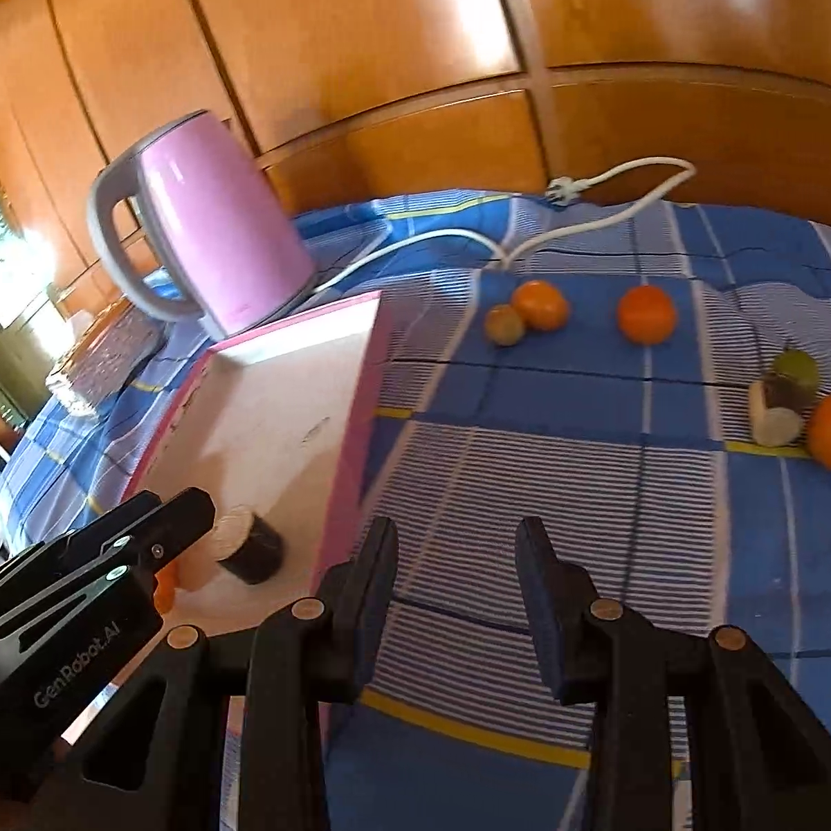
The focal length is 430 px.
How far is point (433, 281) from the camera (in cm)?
34.4
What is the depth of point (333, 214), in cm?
48.4
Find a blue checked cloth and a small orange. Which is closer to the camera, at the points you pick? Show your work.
Blue checked cloth: pixel (466, 432), depth ~ 23.7 cm
Small orange: pixel (542, 307), depth ~ 27.0 cm
Compare the depths: 23.7 < 27.0
Closer to the camera: blue checked cloth
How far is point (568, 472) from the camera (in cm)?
20.3
